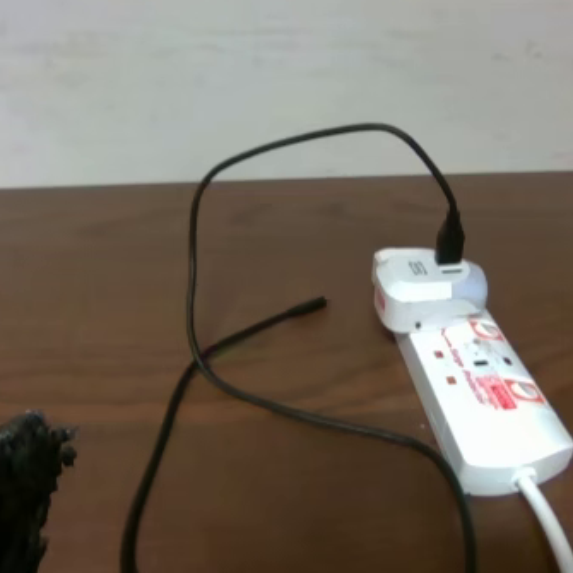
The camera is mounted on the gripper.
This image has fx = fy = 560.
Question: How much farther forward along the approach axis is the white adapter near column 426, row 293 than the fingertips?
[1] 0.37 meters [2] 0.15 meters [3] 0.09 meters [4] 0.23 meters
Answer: 4

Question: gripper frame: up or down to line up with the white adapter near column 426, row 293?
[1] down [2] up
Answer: 1

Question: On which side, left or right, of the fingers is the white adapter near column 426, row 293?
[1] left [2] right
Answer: 2

